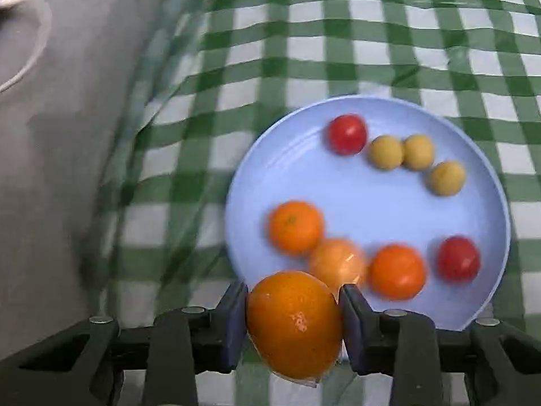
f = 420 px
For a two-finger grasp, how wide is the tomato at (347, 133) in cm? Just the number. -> 3.1
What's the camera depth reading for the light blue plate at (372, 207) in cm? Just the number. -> 30.7
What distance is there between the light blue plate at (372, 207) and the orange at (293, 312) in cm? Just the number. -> 18.8
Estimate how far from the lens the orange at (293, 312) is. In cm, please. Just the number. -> 12.9
